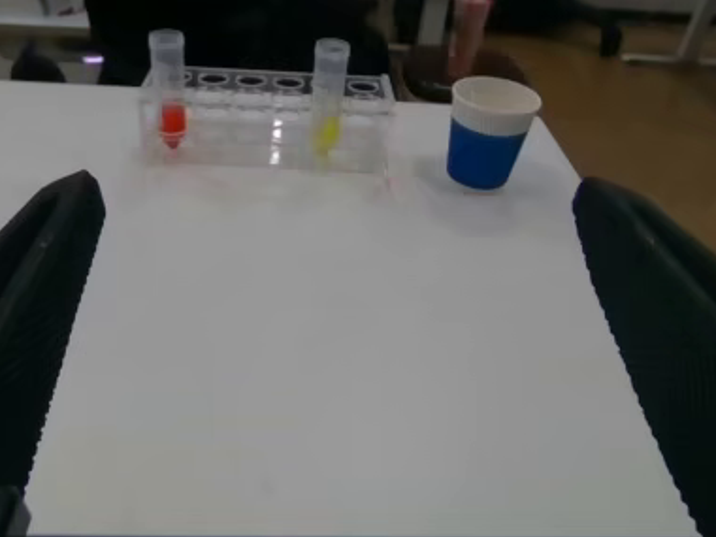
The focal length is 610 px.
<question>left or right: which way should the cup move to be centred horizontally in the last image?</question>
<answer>left</answer>
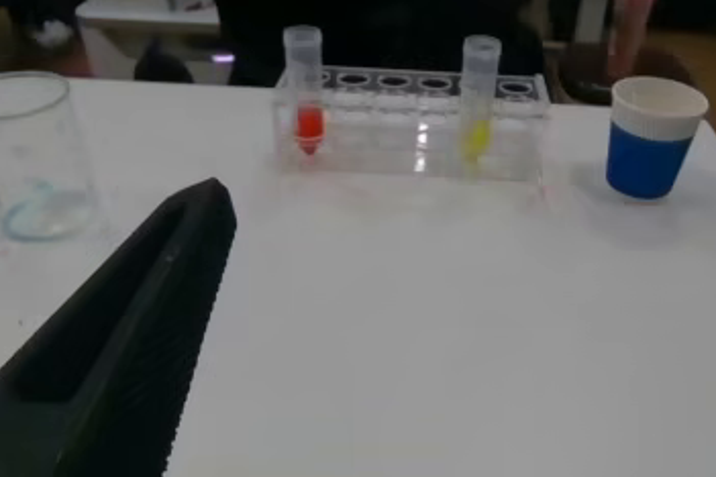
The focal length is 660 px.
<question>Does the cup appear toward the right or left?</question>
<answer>right</answer>
